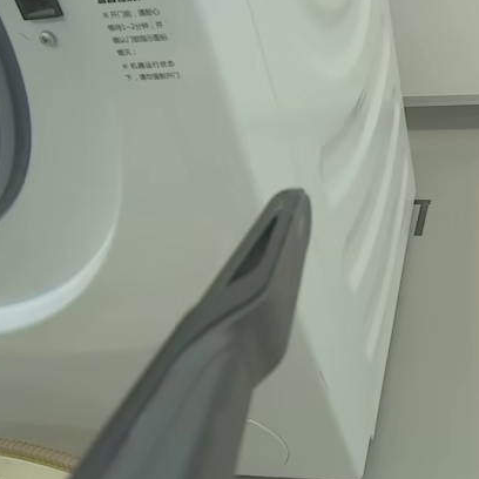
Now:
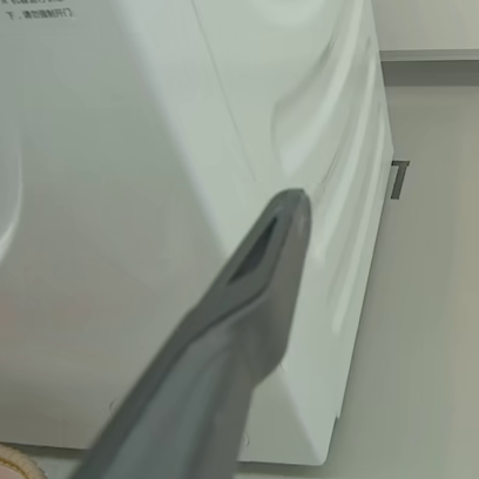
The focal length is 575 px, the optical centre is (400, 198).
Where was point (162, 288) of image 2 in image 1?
hidden
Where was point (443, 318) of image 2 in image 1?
[467, 345]
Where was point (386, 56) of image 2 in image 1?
[409, 102]
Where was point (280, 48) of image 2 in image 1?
[326, 99]
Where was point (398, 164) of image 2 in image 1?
[420, 203]
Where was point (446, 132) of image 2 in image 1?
[465, 172]
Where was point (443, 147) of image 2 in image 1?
[462, 186]
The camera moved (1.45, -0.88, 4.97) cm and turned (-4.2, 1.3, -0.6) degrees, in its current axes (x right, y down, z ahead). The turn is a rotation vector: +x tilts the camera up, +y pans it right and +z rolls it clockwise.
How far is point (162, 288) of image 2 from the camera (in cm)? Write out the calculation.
Match in image 1: hidden, so can't triangulate
Depth ≈ 32.8 cm
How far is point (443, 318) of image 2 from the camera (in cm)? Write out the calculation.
Match in image 1: (467, 345)
Lens distortion: small
With the camera's turn undone = (467, 345) rotated by (4.2, -1.3, 0.6) degrees = (452, 301)
Parallax in y = 301 - 318 = -17 px
Pixels from centre = 301 - 198 = 103 px
Depth = (focal length * move down - pixels from centre * move ahead) / parallax = (575 * (-0.88) - 103 * 4.97) / (-17) = (-506 - 511.91) / (-17) = -1017.91 / (-17) = 59.9 cm
